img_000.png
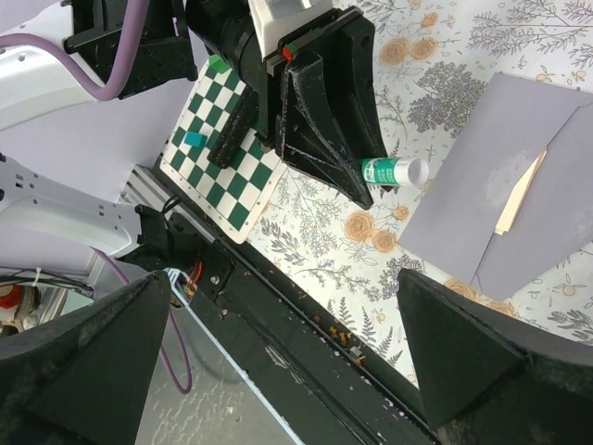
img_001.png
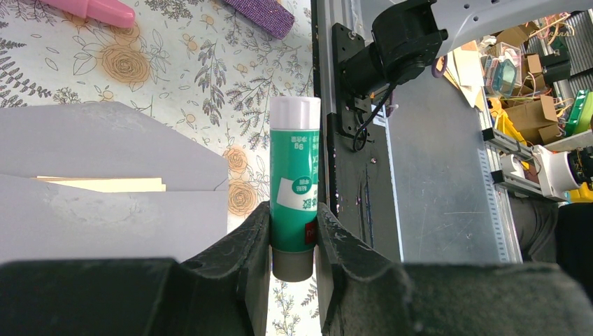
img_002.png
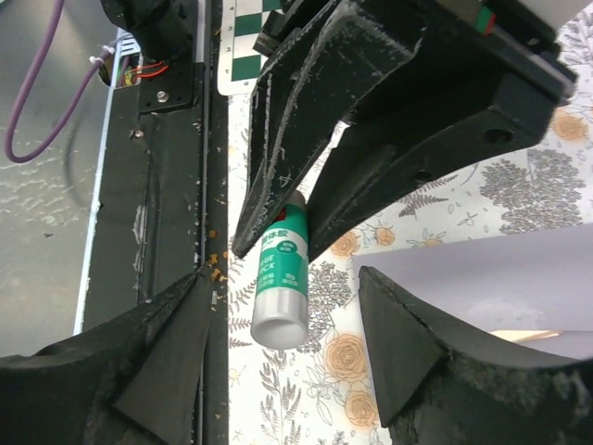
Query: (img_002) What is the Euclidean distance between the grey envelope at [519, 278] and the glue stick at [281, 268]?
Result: 0.286 m
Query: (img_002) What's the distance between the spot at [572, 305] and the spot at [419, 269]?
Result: 0.123 m
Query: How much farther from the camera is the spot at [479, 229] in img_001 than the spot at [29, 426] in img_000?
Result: 0.551 m
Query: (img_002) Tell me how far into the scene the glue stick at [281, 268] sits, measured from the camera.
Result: 0.143 m
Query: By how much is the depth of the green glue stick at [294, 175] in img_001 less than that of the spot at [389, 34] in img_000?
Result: 0.436 m
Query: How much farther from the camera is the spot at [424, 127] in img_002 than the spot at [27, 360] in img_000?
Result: 0.063 m
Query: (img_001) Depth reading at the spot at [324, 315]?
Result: 0.106 m
